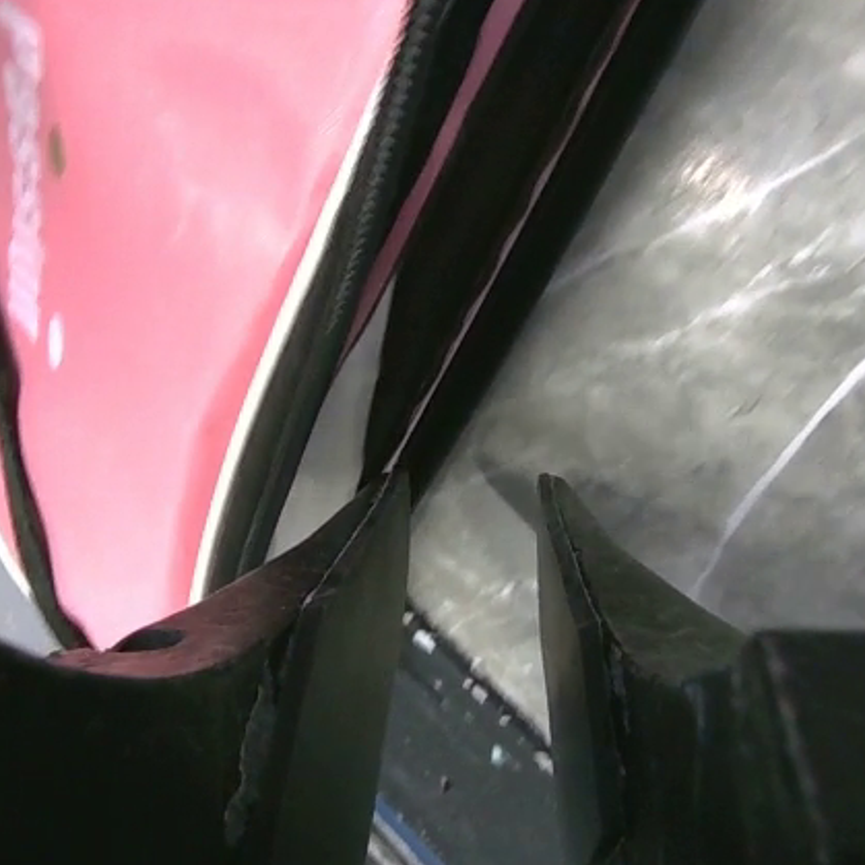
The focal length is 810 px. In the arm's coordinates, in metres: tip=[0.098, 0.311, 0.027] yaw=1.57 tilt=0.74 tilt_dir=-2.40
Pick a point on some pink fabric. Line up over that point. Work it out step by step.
Pink fabric: pixel (178, 62)
Going straight down, the gripper lands at: (513, 465)
Error right in the picture ≈ -0.026 m
Error up in the picture ≈ 0.074 m
Picture right, in the arm's axes = (cos(yaw), sin(yaw)) = (cos(1.57), sin(1.57)) = (0.001, 1.000)
Picture up, in the arm's axes = (-sin(yaw), cos(yaw)) = (-1.000, 0.001)
Move = error right × picture right + error up × picture up = -0.026 × (0.001, 1.000) + 0.074 × (-1.000, 0.001) = (-0.074, -0.026) m
Target = tip + move = (0.098, 0.311) + (-0.074, -0.026) = (0.024, 0.285) m
Distance to move = √((-0.074)² + (-0.026)²) = 0.078 m
Lined up before moving (within 0.02 m)? 0.078 ≥ 0.02, so no
